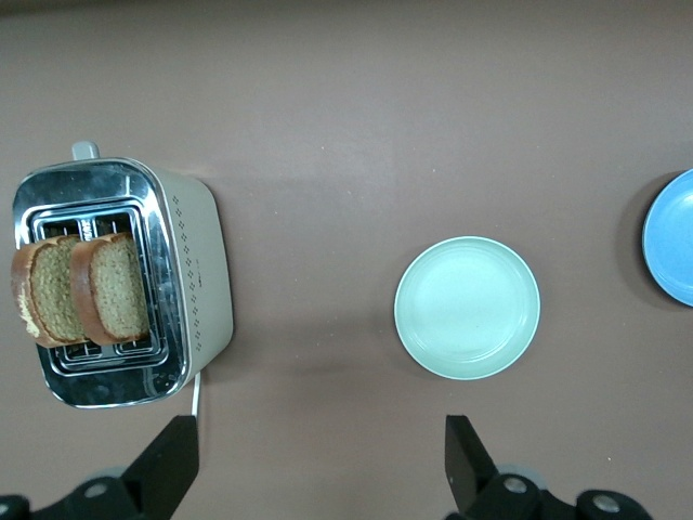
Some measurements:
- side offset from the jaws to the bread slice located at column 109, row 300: 21.3 centimeters to the left.
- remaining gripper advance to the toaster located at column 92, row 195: 24.7 centimeters.
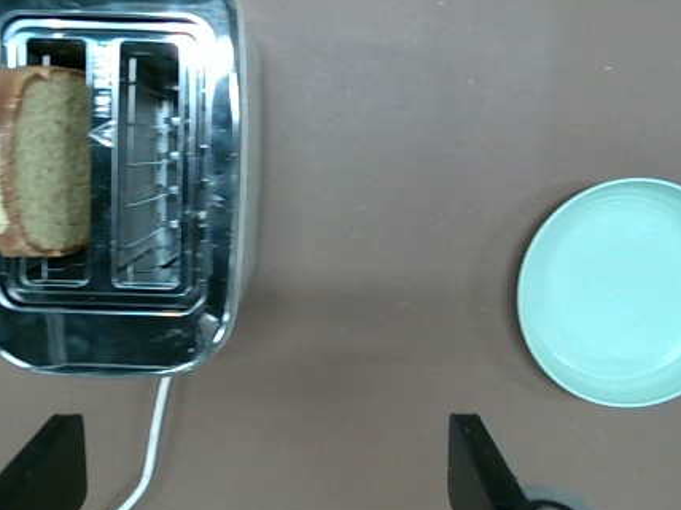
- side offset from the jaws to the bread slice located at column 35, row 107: 13.1 centimeters to the left.
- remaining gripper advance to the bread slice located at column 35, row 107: 16.4 centimeters.
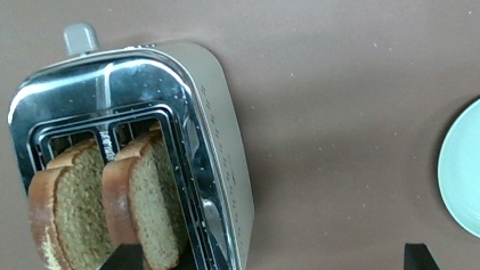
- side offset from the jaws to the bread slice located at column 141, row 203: 11.0 centimeters to the left.
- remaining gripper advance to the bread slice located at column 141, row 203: 16.0 centimeters.
